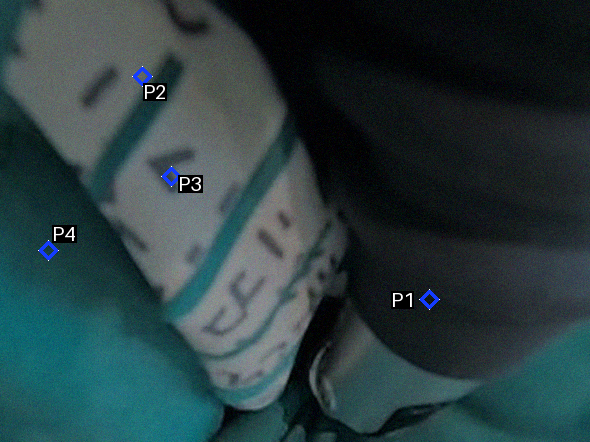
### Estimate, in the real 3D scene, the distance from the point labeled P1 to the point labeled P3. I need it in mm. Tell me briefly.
Somewhere around 37 mm.

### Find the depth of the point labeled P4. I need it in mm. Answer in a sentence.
It's roughly 72 mm from the lens.

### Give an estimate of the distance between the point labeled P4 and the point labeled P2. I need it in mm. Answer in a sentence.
It comes to 29 mm.

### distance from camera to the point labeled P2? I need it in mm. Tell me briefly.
Looks like 57 mm.

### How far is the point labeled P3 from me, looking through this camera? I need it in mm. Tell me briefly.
Somewhere near 61 mm.

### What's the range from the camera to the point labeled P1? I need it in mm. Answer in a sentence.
The depth is 74 mm.

